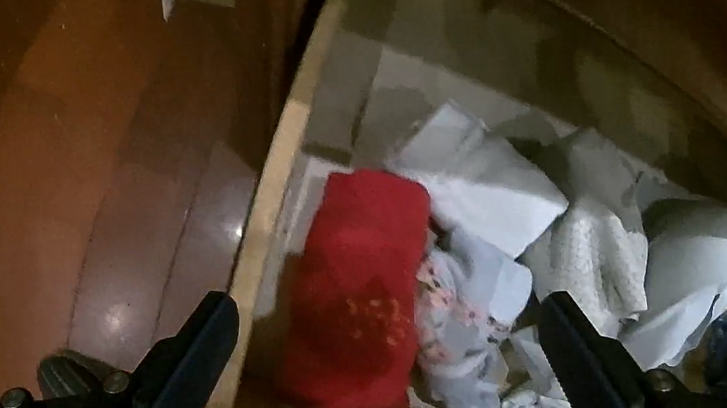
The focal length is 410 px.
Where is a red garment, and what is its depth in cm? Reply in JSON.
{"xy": [352, 339], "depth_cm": 17.9}
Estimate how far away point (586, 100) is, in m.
0.30
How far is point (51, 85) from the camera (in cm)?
41.1
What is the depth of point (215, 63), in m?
0.48
